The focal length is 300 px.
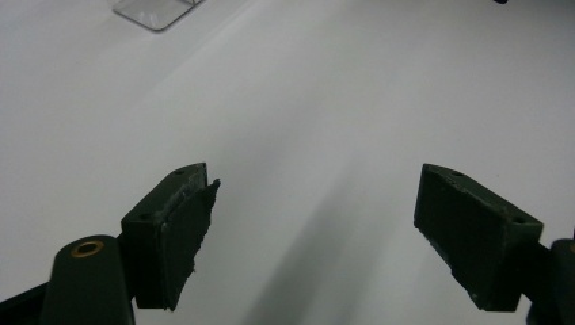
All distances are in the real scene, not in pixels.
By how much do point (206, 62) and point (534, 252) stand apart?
8.57 inches

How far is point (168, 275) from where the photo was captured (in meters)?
0.067

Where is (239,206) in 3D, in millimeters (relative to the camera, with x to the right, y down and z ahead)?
(-28, 25, 170)

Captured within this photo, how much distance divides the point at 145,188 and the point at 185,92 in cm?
7.5

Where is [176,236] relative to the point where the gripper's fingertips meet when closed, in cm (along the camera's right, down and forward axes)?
(-3.6, 1.0, -4.3)

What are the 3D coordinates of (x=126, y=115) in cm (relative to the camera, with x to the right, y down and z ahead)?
(-10.9, -3.2, 19.8)

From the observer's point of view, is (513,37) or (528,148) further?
(513,37)

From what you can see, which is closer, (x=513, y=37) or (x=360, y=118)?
(x=360, y=118)

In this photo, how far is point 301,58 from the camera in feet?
0.741

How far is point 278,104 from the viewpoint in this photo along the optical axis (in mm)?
205

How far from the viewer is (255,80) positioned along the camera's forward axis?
0.215m

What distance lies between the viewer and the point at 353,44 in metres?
0.235

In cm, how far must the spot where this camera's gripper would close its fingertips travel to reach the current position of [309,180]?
6.6

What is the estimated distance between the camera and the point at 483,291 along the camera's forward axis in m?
0.072

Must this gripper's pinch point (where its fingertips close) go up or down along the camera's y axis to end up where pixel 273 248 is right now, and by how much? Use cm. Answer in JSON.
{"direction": "down", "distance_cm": 3.9}

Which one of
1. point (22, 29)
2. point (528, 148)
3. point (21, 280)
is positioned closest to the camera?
point (21, 280)

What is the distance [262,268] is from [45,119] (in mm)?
176

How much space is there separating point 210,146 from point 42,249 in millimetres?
105

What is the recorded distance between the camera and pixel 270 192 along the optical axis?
0.573 feet

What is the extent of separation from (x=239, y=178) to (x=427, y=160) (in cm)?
11.9

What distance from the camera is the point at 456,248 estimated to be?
81 mm

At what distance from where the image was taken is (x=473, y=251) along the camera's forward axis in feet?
0.247

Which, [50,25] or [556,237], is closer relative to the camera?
[556,237]

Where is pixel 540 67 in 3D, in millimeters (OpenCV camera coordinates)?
(197, -75, 228)

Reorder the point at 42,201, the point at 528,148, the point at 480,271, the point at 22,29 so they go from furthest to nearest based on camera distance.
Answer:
the point at 22,29
the point at 528,148
the point at 42,201
the point at 480,271

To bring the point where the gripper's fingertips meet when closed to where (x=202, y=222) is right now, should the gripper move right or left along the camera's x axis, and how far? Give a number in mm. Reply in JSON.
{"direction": "left", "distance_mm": 34}

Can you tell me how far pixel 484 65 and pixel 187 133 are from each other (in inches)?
9.01
